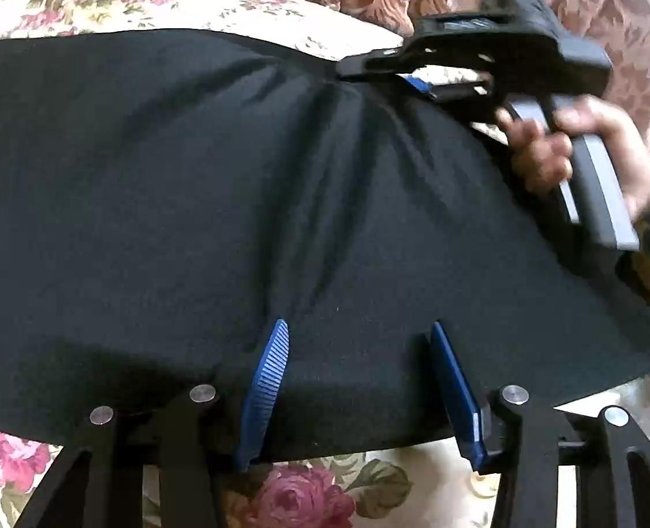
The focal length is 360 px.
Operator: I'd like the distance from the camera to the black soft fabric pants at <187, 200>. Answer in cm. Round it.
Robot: 13 cm
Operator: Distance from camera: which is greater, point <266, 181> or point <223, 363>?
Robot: point <266, 181>
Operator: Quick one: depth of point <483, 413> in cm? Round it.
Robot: 7 cm
